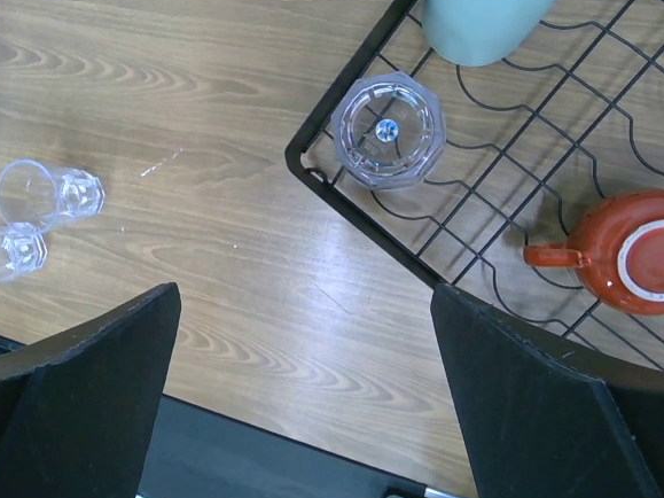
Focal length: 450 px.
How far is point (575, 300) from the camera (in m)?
0.345
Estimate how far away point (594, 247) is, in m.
0.284
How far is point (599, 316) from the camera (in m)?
0.344
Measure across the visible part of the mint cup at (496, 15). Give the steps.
True size ≈ 7.9 cm
Edges: (423, 15), (545, 15)
Apparent size = 545 - 423 = 122 px
